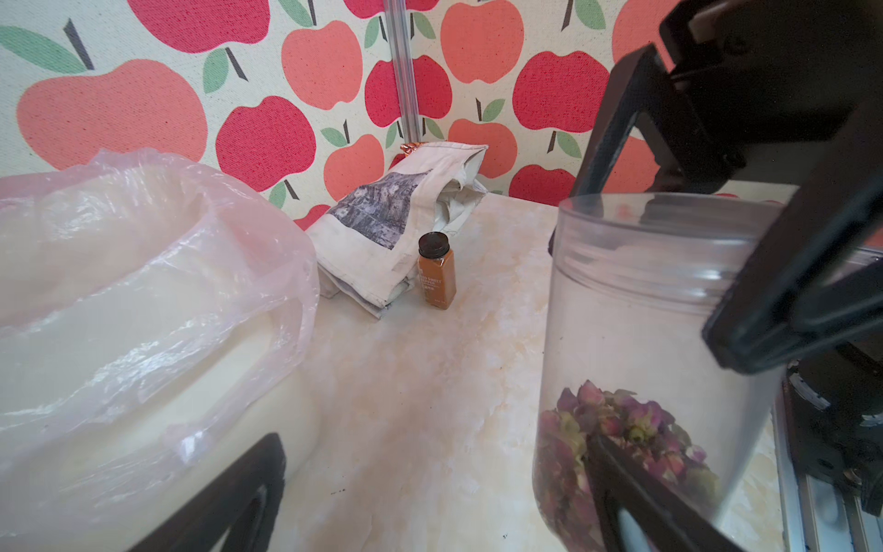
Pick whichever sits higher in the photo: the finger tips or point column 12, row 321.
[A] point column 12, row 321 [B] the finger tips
A
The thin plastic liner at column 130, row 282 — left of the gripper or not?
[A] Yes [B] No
A
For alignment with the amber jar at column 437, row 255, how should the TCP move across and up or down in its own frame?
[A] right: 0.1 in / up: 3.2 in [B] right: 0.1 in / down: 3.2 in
B
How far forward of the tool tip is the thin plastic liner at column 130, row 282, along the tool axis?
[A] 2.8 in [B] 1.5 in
A
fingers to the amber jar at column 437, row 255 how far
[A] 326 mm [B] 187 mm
A
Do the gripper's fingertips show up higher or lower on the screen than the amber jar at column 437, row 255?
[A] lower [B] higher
A
